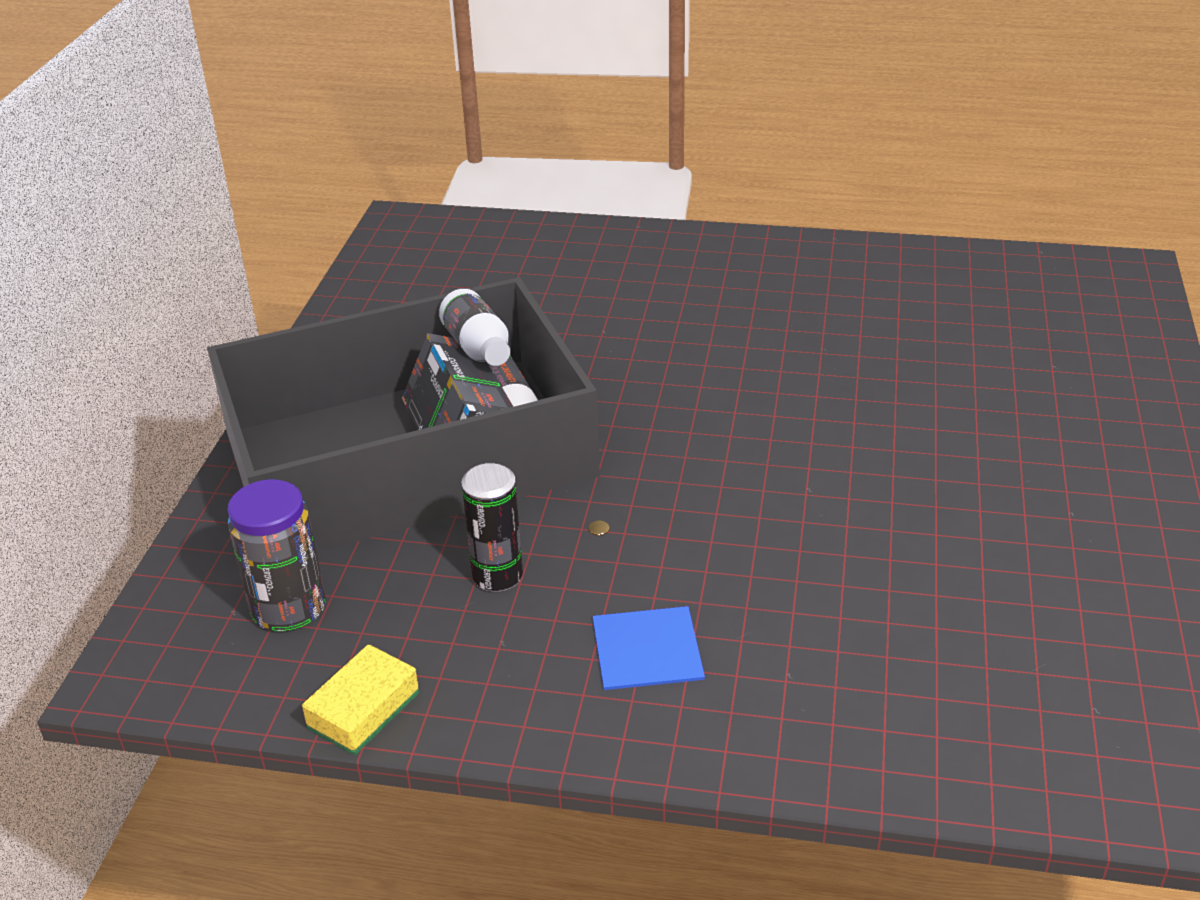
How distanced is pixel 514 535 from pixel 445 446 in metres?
0.141

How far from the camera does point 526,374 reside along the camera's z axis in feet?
5.828

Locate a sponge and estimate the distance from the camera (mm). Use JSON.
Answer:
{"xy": [361, 699], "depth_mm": 1313}

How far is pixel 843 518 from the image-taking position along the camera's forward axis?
5.076 ft

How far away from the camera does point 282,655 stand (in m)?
1.408

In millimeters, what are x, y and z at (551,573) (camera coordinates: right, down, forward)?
(-51, 130, 1491)

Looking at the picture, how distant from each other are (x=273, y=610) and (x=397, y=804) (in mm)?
747

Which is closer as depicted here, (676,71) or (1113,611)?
(1113,611)

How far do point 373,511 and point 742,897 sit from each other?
802 millimetres

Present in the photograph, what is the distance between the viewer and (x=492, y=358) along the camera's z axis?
159.9cm

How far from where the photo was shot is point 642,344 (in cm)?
182.7

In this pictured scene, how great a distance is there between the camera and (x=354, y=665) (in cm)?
134.7

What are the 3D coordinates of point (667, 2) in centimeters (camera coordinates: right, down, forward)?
(11.6, -77.0, 244.6)

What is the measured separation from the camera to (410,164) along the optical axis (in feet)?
12.113

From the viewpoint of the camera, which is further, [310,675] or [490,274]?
[490,274]

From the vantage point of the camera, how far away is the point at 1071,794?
4.092ft

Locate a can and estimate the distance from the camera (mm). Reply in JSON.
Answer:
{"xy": [492, 527], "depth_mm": 1413}

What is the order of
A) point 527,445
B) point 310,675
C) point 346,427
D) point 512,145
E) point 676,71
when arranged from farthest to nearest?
point 512,145 → point 676,71 → point 346,427 → point 527,445 → point 310,675

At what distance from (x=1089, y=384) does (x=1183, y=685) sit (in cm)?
49.3
